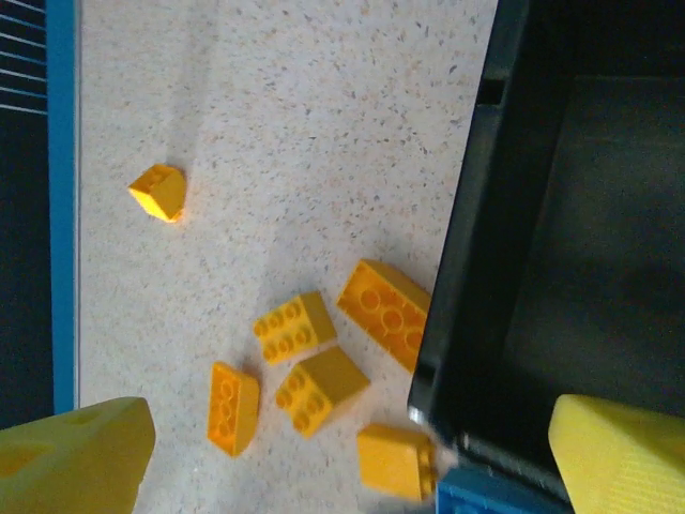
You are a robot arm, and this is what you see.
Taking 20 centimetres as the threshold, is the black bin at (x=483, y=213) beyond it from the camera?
No.

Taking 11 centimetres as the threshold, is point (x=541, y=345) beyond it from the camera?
Yes.

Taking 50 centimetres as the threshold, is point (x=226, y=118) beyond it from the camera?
No.

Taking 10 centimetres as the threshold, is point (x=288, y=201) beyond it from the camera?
Yes.

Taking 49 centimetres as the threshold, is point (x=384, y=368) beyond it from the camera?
No.

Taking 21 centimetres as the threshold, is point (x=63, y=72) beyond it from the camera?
Yes.

